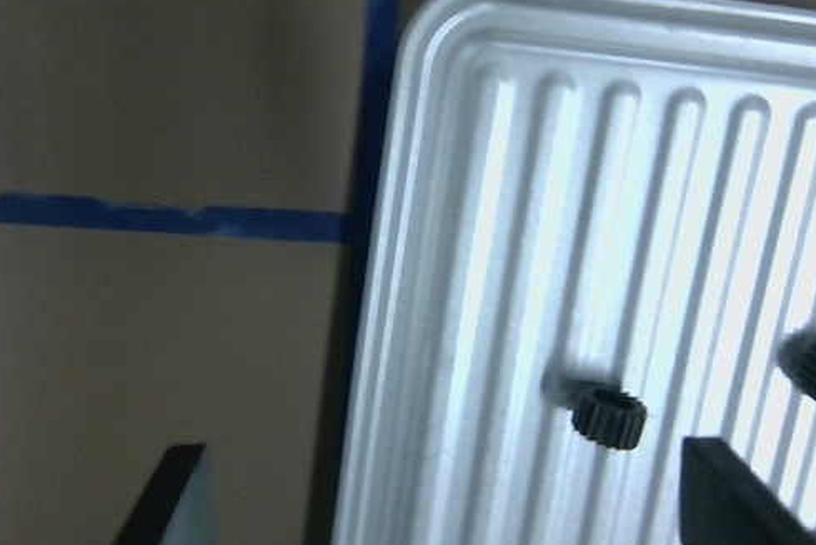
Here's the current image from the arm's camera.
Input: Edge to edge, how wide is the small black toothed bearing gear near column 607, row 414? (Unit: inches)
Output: About 0.8 in.
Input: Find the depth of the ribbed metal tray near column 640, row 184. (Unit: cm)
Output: About 23.8 cm.
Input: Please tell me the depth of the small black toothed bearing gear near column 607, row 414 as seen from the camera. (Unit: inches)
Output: About 9.1 in.
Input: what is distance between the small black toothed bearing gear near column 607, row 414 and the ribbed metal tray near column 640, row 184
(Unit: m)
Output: About 0.070 m.
